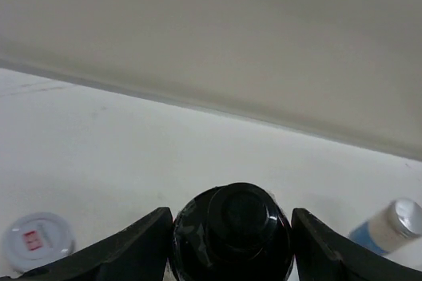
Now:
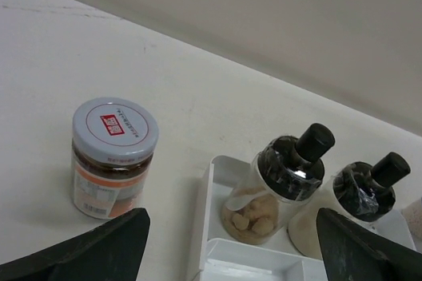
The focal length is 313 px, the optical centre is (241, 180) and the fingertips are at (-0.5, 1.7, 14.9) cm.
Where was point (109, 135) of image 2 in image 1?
[29, 251]
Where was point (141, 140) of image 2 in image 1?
[54, 249]
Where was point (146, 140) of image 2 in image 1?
[58, 248]
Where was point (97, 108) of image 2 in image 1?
[23, 226]
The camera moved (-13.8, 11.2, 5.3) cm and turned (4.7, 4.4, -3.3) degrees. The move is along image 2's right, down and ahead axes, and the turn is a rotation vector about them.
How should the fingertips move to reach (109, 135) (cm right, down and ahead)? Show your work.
In image 1: (29, 251)
Lens distortion: small
Without the rotation = (29, 251) rotated by (-4.7, -4.4, 3.3) degrees = (-18, 269)
Disparity in y = 269 - 135 = 134 px
Pixels from centre = 269 - 180 = 89 px
Depth = (focal length * move down - pixels from centre * move ahead) / disparity = (313 * 11.2 - 89 * 5.3) / 134 = (3505.6 - 471.7) / 134 = 3033.9 / 134 = 22.6 cm
Right of the camera = (x - centre x) * depth / focal length = (109 - 241) * 22.6 / 313 = -9.5 cm
Down from the camera = (y - centre y) * depth / focal length = (135 - 180) * 22.6 / 313 = -3.2 cm
From the fingertips = (right, down, depth) - fingertips = (-9.5, -3.2, 22.6) - (-0.5, 1.7, 14.9) = (-9.0, -4.9, 7.7) cm
Would closing now pinch that exact spot? no
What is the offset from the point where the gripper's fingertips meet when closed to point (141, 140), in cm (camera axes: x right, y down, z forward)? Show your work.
In image 1: (54, 249)
Lens distortion: small
Without the rotation = (54, 249) rotated by (-4.7, -4.4, 3.3) degrees = (10, 268)
Disparity in x = 10 - 141 = -131 px
Pixels from centre = 10 - 241 = -231 px
Depth = (focal length * move right - pixels from centre * move ahead) / disparity = (313 * (-13.8) - (-231) * 5.3) / (-131) = (-4319.4 - (-1224.3)) / (-131) = -3095.1 / (-131) = 23.6 cm
Right of the camera = (x - centre x) * depth / focal length = (141 - 241) * 23.6 / 313 = -7.5 cm
Down from the camera = (y - centre y) * depth / focal length = (140 - 180) * 23.6 / 313 = -3.0 cm
From the fingertips = (right, down, depth) - fingertips = (-7.5, -3.0, 23.6) - (-0.5, 1.7, 14.9) = (-7.0, -4.7, 8.7) cm
Would closing now pinch that exact spot? no
